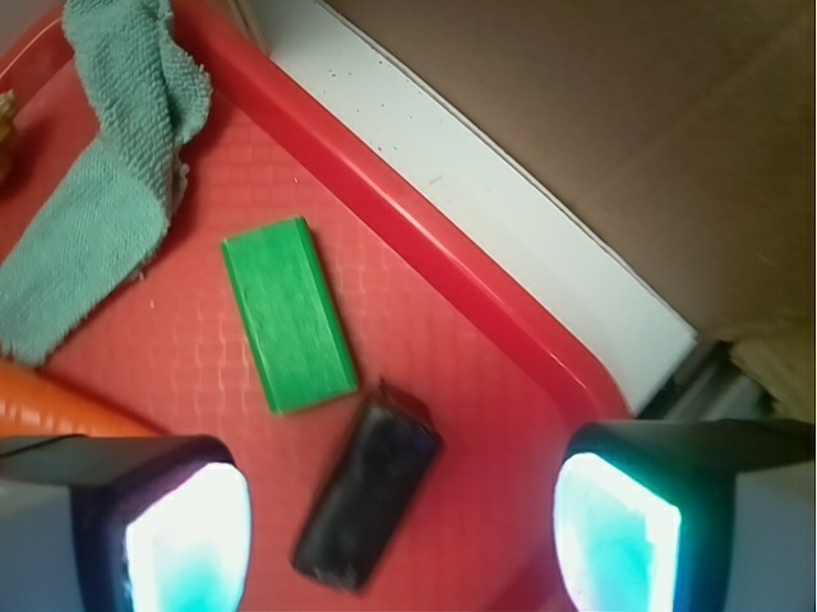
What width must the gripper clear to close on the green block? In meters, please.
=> approx. 0.028 m
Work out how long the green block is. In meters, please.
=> approx. 0.059 m
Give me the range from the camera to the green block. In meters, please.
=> approx. 0.133 m
